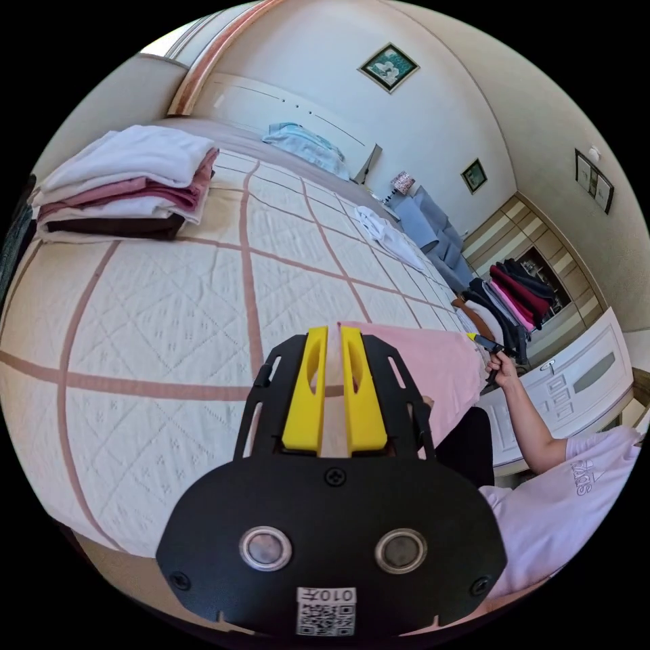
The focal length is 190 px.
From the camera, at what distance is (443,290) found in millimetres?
808

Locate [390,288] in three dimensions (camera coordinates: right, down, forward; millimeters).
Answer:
(140, -97, 408)

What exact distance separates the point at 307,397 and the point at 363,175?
7.677ft

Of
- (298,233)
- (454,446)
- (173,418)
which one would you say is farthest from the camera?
(454,446)

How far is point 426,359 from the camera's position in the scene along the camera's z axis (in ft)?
1.076

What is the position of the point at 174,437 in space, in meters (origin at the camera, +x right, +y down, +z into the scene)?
(-0.107, 0.073, 0.094)

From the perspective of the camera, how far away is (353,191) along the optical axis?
3.434 feet

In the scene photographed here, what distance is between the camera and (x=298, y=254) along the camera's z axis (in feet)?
0.931

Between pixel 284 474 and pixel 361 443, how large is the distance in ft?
0.095

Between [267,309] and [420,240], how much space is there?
2.110 metres

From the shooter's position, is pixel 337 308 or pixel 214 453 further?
pixel 337 308

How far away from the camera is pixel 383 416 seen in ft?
0.229

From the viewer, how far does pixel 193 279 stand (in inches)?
6.39

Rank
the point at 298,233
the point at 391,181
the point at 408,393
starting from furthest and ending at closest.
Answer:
the point at 391,181
the point at 298,233
the point at 408,393

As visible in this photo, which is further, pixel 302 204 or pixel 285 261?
pixel 302 204

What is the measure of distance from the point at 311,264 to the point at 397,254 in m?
0.447

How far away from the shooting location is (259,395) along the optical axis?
0.077 m

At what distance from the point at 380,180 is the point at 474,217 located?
7.227 ft

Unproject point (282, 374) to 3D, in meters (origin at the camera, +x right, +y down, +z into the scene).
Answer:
(-0.022, 0.020, 0.087)

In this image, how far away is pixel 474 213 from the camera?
2.373m

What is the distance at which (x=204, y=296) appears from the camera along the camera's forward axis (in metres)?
0.160

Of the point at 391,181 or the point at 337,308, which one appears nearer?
the point at 337,308

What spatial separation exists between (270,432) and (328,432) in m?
0.118
